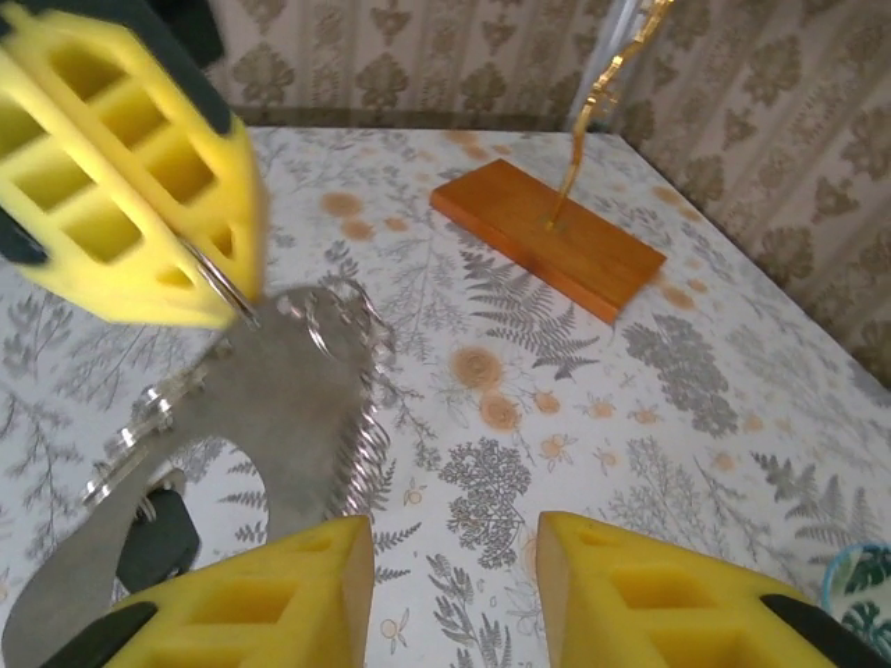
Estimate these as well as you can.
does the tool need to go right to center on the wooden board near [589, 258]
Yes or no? Yes.
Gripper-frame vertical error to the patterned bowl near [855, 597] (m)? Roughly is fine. Down by 0.21 meters.
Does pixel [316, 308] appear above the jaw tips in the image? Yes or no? Yes.
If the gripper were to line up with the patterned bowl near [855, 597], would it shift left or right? Right.
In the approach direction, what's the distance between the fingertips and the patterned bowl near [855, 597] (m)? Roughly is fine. About 0.15 meters.
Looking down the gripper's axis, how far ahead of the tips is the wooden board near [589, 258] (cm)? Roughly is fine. About 42 centimeters.
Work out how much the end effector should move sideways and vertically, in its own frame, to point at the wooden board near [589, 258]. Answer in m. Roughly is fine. Right by 0.13 meters, down by 0.08 meters.
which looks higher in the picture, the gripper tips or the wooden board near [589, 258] The wooden board near [589, 258].
